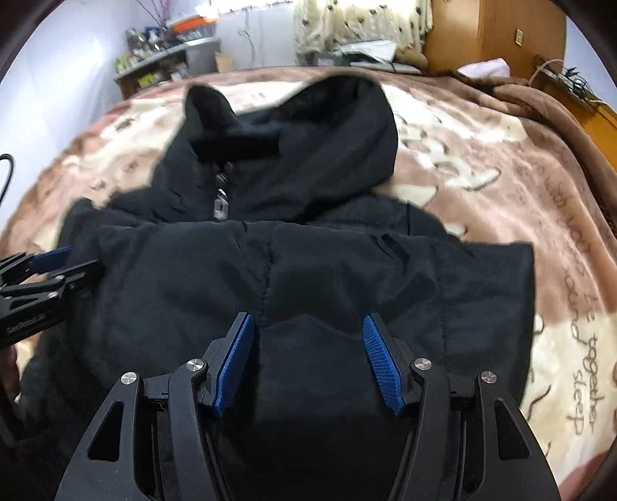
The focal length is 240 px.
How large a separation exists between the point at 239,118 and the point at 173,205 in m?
0.151

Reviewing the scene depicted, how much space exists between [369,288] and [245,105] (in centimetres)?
54.3

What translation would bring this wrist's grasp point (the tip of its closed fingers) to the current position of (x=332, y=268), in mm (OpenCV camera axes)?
(13, -31, 5)

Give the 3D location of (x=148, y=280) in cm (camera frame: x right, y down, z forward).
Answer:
(-9.9, 1.4, 12.5)

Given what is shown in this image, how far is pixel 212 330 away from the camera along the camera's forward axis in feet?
0.377

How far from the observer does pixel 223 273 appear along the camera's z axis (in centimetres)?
13.0

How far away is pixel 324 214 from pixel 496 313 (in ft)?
0.499

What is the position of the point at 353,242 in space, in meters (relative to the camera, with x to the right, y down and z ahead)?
(0.029, -0.010, 0.146)

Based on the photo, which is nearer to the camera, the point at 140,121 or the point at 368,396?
the point at 368,396

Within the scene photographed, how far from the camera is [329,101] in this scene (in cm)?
21.5

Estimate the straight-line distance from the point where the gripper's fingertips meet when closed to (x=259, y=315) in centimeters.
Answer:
2.8

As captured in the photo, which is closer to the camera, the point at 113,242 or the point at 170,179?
the point at 113,242

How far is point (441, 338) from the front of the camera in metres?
0.112

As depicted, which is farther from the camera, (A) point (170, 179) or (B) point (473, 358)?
(A) point (170, 179)

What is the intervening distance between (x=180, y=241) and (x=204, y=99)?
0.238 m

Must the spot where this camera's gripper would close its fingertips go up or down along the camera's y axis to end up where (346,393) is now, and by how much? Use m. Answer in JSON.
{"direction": "down", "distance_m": 0.026}

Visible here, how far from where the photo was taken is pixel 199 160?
0.666ft

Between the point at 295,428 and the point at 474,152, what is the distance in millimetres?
491

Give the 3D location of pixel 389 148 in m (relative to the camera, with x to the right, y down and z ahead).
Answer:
(0.076, -0.103, 0.194)

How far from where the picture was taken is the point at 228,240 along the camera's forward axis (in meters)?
0.140

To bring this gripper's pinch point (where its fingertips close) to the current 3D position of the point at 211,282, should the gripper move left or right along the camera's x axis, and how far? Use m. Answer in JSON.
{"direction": "left", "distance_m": 0.055}

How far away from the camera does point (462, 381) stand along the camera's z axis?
0.064 metres

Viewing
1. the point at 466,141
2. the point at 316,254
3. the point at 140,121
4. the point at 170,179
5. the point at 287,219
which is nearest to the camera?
the point at 316,254

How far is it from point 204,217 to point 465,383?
221 mm

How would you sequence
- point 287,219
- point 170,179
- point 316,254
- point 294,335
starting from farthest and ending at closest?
point 170,179, point 287,219, point 316,254, point 294,335

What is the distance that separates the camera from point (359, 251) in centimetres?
14.3

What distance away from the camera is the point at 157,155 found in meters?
0.352
